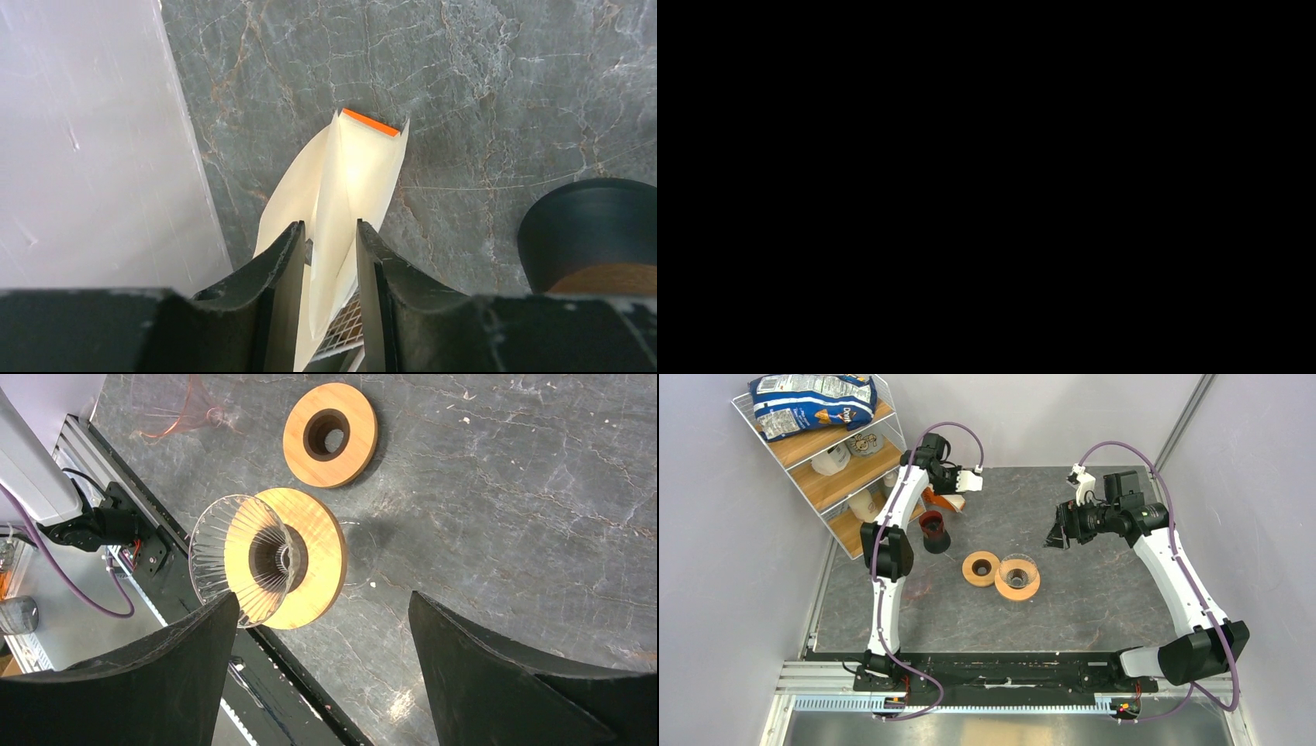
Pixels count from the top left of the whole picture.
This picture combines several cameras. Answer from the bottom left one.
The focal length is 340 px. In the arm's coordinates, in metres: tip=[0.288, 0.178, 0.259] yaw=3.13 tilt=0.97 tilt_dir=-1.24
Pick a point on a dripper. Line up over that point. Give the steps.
Dripper: at (255, 560)
Where the gripper would land: (423, 575)
Gap right in the image ~ -0.117 m
Gap up in the image ~ 0.019 m
Image right, in the arm's axes = (cos(yaw), sin(yaw)) = (cos(3.13), sin(3.13)) = (-1.000, 0.012)
Image up, in the arm's axes = (-sin(yaw), cos(yaw)) = (-0.012, -1.000)
Move = gap right * image right + gap up * image up = -0.117 * (-1.000, 0.012) + 0.019 * (-0.012, -1.000) = (0.117, -0.020) m
Goal = tip + move = (0.288, 0.178) + (0.117, -0.020) = (0.405, 0.158) m
Length of the move = sqrt(0.117**2 + (-0.020)**2) = 0.119 m
Lined up already (within 0.02 m)? 0.119 >= 0.02, so no
